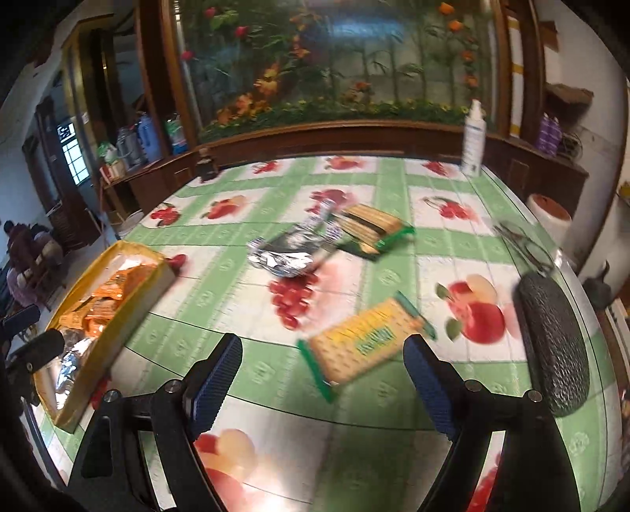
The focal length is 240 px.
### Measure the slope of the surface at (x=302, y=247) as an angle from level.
roughly 7 deg

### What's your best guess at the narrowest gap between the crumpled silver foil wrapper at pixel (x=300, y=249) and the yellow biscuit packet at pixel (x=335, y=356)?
roughly 7 centimetres

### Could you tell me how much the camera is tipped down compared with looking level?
roughly 40 deg

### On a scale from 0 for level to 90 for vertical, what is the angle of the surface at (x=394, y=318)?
roughly 1 deg

